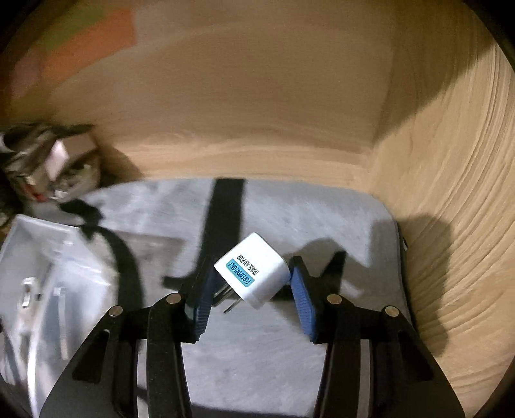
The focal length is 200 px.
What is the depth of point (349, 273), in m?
0.172
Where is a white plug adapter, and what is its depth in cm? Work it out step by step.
Position in the image: (253, 269)
Endpoints: (233, 289), (276, 251)
Size in the image = √((276 − 233)² + (289 − 251)²) = 57 px
Physical size ≈ 2.9 cm
Distance = focal length × physical size ÷ size in the image = 200 × 2.9 ÷ 57 = 10.2 cm
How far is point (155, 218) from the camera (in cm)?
21.4
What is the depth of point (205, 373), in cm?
11.6
